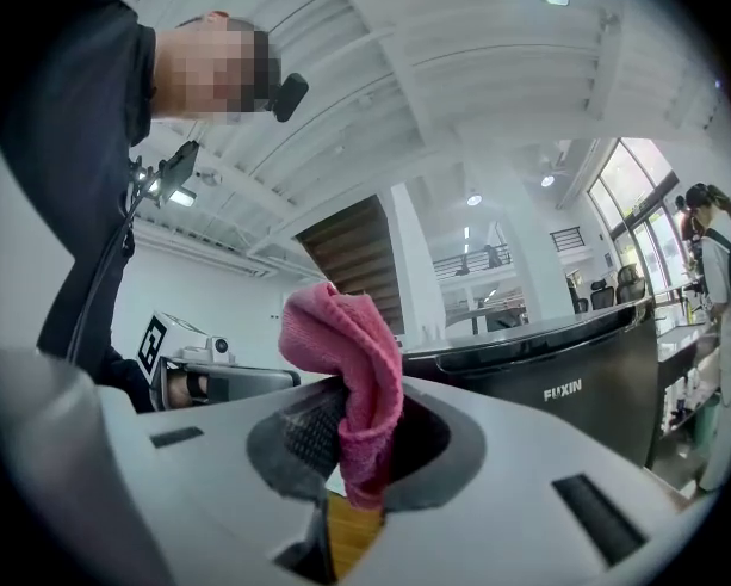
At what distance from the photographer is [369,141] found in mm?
1365

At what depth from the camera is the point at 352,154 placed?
148.9cm

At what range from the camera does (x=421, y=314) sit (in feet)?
4.975

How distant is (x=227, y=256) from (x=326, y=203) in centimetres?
178.6

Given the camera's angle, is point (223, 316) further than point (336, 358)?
Yes

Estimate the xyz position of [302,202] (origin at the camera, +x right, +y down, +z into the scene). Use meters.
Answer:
(-0.785, -1.119, 2.024)

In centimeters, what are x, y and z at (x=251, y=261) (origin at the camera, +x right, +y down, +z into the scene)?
(-184.8, -49.3, 261.2)

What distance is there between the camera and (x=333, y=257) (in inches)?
107.13

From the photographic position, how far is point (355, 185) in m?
1.600

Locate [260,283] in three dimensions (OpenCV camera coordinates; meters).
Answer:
(-2.013, -0.176, 3.184)

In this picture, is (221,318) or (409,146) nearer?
(409,146)

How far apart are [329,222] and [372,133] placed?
117.3 centimetres

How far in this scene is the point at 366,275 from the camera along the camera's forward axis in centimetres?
282.4

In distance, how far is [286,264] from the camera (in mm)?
2949

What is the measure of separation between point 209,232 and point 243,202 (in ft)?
3.111

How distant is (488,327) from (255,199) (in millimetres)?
2523

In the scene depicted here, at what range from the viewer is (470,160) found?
1179 mm

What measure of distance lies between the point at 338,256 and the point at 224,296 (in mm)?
1986

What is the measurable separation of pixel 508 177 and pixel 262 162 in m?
2.105

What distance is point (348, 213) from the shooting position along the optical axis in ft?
6.792

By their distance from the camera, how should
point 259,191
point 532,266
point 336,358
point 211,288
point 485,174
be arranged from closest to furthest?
point 336,358 → point 532,266 → point 485,174 → point 259,191 → point 211,288

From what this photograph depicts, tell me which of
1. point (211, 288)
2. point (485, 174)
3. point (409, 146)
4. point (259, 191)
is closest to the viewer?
point (485, 174)

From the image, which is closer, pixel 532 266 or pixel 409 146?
pixel 532 266
